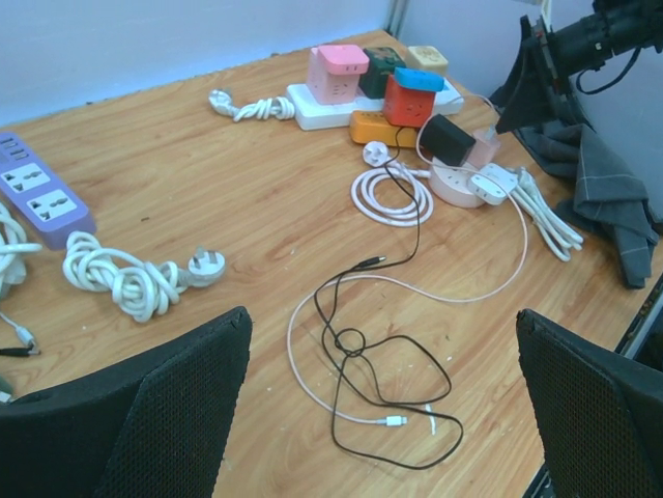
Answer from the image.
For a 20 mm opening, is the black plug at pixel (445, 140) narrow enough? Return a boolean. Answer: false
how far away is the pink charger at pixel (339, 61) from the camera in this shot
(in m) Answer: 0.613 m
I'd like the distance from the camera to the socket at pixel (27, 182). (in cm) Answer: 46.4 cm
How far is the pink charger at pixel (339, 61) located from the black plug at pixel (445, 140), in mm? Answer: 183 mm
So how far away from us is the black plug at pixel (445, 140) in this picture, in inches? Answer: 25.0 in
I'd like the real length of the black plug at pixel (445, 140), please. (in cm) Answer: 7.6 cm
